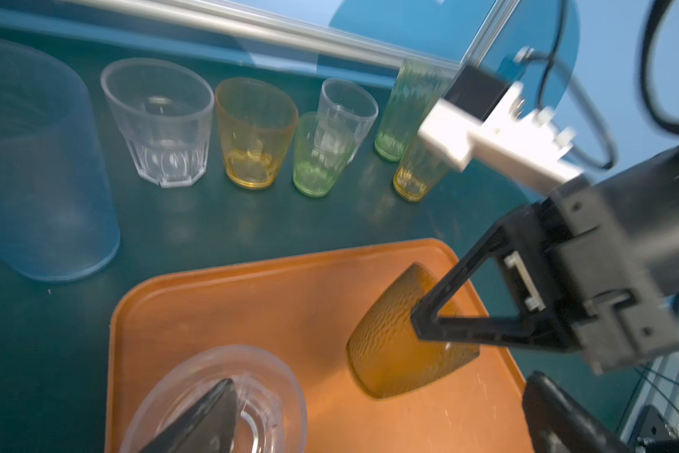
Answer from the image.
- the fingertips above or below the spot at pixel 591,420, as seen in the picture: Above.
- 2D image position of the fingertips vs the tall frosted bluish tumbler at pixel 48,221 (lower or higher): Lower.
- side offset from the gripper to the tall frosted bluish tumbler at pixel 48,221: Left by 203 mm.
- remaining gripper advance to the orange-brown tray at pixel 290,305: 159 mm.
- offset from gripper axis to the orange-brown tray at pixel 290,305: Left by 86 mm, then down by 107 mm.
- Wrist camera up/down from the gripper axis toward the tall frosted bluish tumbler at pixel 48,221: Up.
